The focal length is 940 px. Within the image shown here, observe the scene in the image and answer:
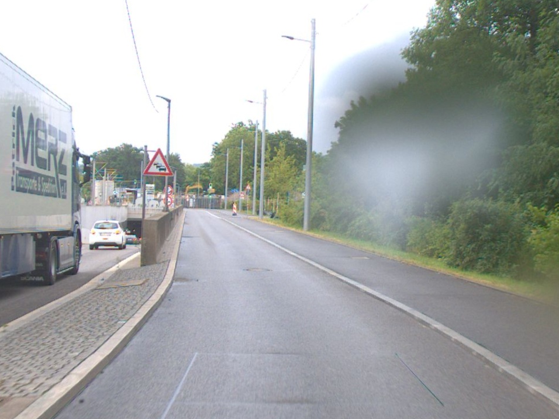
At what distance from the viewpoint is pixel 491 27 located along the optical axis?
114ft

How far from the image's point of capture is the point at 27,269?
18276 mm

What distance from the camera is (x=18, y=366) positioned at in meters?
8.95

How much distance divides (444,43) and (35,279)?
19140 millimetres

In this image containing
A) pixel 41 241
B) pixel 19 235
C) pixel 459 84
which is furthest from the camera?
pixel 459 84

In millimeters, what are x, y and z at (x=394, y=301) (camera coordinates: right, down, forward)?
(1870, 1436, 15315)

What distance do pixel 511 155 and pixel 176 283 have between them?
1092 cm

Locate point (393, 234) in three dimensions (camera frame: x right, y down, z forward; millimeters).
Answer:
(4368, 901, 35849)

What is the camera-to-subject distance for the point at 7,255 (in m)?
16.6

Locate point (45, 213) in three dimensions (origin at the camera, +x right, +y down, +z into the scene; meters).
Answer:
(-4.78, 0.07, 19.59)

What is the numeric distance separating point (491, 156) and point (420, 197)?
44.4 feet

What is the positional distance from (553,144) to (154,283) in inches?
459

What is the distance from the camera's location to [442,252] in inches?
1109

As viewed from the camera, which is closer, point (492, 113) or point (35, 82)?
point (35, 82)

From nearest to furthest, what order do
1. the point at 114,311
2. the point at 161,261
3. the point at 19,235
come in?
the point at 114,311, the point at 19,235, the point at 161,261

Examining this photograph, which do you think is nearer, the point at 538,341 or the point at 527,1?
the point at 538,341

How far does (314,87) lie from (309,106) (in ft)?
3.28

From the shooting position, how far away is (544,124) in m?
23.5

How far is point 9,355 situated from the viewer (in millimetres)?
9731

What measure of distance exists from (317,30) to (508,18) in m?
21.3

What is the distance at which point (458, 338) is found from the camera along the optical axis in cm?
1087

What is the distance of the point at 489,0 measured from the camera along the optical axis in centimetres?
3085

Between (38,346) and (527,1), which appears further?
(527,1)
